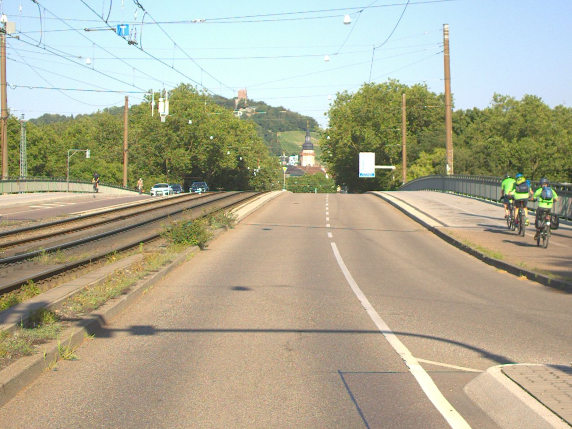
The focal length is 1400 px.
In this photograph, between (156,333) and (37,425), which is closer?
(37,425)

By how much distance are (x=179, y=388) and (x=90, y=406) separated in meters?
1.15

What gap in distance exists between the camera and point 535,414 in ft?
29.7

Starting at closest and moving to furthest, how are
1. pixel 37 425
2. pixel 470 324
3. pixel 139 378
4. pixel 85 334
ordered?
pixel 37 425, pixel 139 378, pixel 85 334, pixel 470 324

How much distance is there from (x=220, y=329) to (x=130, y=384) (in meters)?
4.52

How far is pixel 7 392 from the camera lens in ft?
32.2

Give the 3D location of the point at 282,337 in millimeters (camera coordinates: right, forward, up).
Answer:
(-43, 14853, -1297)

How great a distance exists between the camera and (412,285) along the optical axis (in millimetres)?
22823

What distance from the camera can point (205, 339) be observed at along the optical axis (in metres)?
14.7

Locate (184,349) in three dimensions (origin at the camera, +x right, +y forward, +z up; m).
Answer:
(-1.01, 13.97, -1.34)

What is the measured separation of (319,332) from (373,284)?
7657mm

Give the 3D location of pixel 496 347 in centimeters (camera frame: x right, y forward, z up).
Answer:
(209, 1398, -132)

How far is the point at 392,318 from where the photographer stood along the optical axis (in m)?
17.2

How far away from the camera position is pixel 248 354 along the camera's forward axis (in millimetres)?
13318

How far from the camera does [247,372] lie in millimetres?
12004

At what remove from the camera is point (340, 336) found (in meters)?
15.0

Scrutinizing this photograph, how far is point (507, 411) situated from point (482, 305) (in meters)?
9.79

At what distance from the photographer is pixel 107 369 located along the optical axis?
1213 cm

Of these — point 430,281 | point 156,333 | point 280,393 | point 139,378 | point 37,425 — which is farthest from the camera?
point 430,281

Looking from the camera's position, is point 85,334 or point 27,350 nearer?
point 27,350

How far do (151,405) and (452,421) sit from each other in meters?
2.17

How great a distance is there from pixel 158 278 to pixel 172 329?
6485 mm

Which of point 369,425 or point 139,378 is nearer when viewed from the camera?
point 369,425
